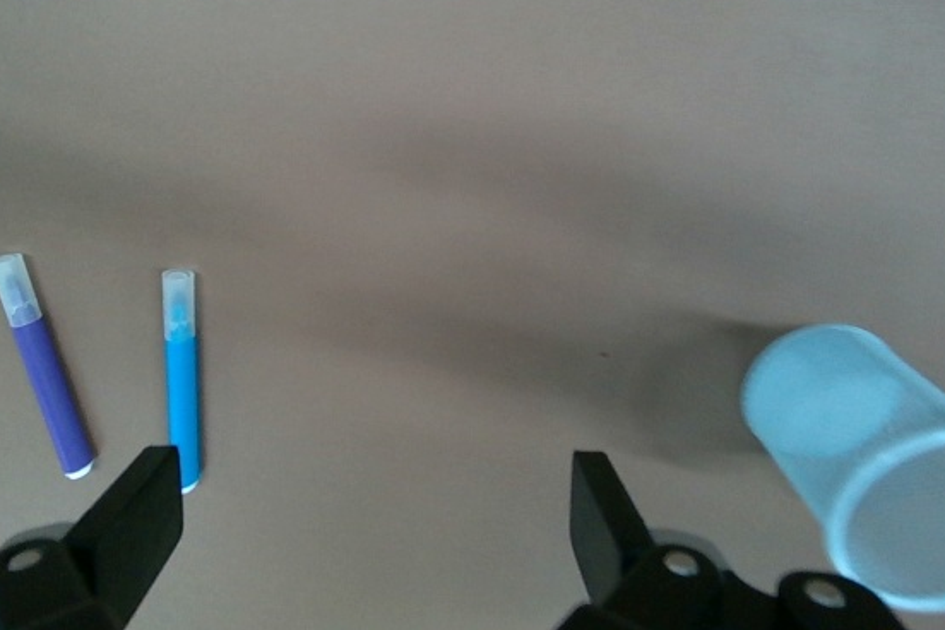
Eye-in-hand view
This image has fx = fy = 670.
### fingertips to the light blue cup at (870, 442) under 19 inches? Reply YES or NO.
YES

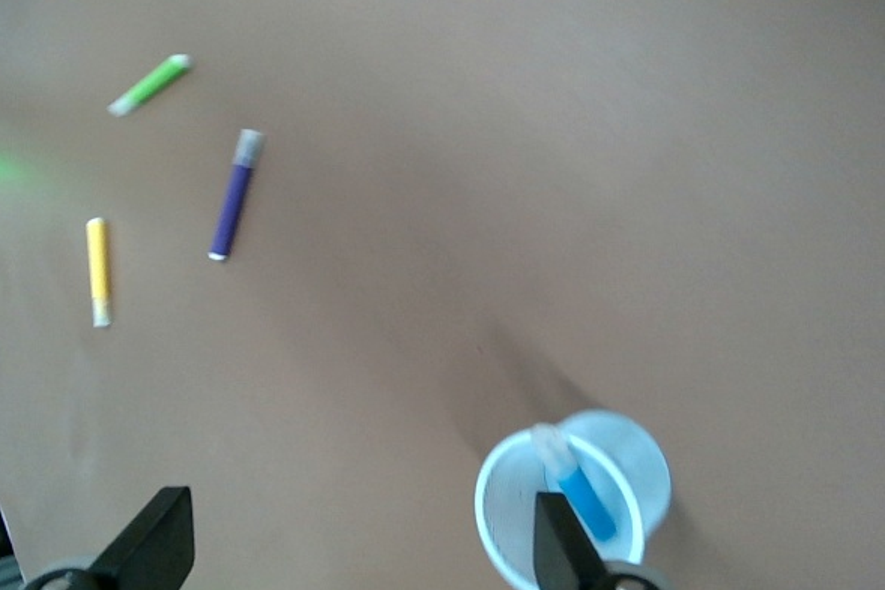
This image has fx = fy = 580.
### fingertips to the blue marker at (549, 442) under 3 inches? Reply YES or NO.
NO

